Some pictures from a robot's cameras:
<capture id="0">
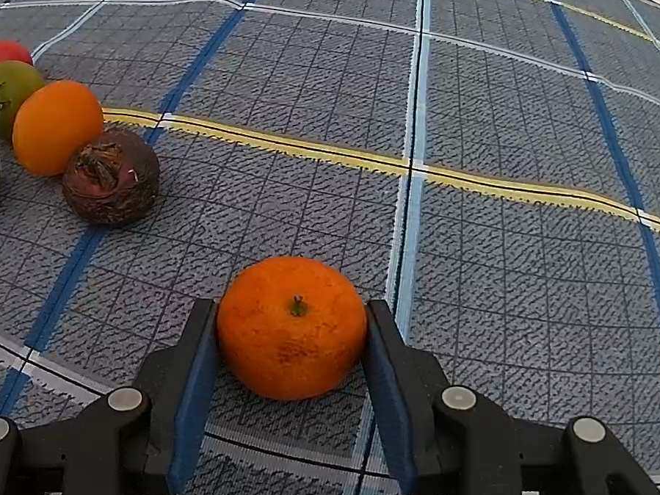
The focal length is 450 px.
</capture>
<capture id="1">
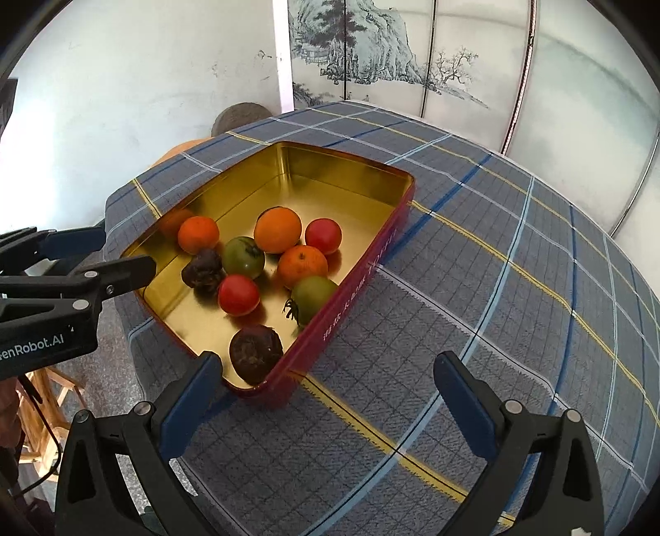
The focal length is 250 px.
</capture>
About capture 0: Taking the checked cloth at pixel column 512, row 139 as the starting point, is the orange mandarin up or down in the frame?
down
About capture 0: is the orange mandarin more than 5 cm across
nope
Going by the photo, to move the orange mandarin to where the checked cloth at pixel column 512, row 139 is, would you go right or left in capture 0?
right
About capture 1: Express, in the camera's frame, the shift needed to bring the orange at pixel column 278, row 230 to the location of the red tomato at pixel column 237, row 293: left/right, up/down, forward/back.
left by 2.7 cm, down by 4.6 cm and back by 1.2 cm
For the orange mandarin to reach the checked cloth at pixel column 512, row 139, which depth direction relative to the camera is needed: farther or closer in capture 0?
farther
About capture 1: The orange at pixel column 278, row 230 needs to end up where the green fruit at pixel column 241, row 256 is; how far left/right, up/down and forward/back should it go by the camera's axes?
left by 2.8 cm, down by 1.9 cm and forward by 0.1 cm
